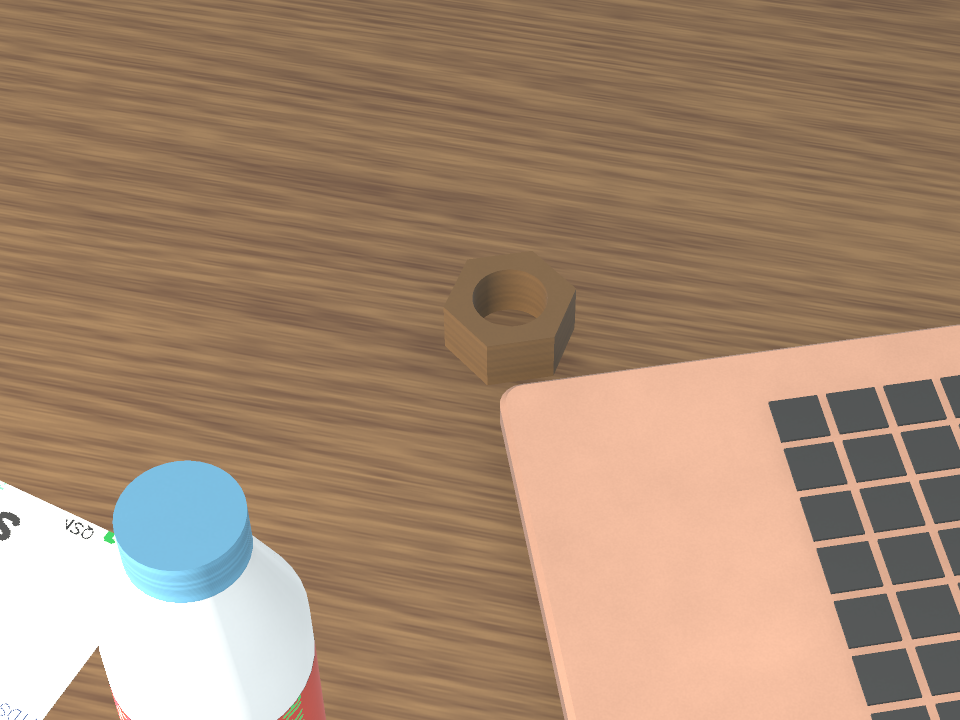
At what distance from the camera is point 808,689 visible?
22.24 inches

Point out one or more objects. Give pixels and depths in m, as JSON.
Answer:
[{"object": "nut", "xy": [509, 291], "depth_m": 0.665}]

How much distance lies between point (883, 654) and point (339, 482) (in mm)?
177

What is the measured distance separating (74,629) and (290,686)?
0.475ft

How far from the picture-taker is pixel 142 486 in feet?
1.461

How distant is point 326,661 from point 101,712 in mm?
67

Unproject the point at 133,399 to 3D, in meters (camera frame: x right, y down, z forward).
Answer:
(-0.114, 0.013, 0.650)

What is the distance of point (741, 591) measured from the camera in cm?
58.6

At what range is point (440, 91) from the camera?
2.433 ft

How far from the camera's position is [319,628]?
59.3cm

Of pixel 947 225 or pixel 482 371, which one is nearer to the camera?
pixel 482 371

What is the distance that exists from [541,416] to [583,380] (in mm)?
20

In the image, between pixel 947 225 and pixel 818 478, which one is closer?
pixel 818 478

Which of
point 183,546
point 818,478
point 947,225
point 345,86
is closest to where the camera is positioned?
point 183,546

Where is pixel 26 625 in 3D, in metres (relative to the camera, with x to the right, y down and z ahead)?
(-0.137, 0.080, 0.595)

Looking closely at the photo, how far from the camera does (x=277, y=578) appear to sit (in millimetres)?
465

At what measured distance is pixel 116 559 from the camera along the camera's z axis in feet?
2.000

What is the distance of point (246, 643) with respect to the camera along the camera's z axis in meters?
0.455
